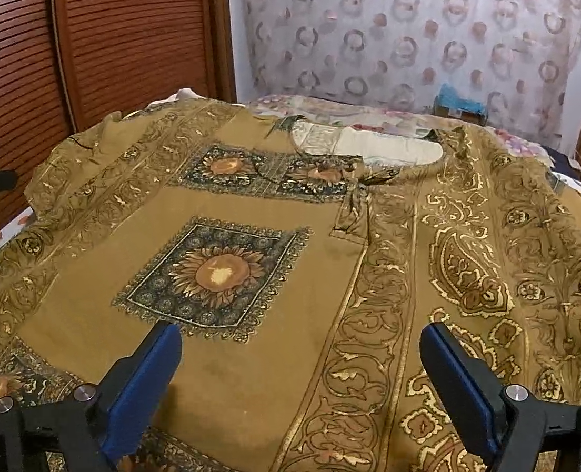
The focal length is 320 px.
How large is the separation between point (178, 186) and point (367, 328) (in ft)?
0.724

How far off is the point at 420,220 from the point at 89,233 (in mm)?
272

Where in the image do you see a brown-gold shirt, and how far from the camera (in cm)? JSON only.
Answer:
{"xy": [251, 300], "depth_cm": 18.3}

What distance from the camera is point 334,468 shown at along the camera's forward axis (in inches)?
4.02

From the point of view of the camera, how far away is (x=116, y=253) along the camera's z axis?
0.734ft

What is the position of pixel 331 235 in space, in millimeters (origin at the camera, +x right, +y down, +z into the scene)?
(28, 0, 221)

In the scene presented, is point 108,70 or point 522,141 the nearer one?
point 108,70

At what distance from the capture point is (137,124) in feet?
1.107

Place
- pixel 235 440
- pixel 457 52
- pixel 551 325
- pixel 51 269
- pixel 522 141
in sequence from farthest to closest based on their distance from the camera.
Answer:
pixel 457 52 > pixel 522 141 > pixel 51 269 > pixel 551 325 > pixel 235 440

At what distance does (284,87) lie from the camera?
2112 mm

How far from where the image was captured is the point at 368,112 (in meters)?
1.286

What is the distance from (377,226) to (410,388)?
0.120 m

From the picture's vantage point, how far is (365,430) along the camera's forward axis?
0.383ft

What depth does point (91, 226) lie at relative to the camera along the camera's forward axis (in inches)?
9.83

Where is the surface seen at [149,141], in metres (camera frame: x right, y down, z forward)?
(-0.155, -0.103, 0.322)

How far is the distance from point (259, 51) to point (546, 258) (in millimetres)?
2299

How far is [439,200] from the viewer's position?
250 millimetres

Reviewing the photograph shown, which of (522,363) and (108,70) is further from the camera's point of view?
(108,70)
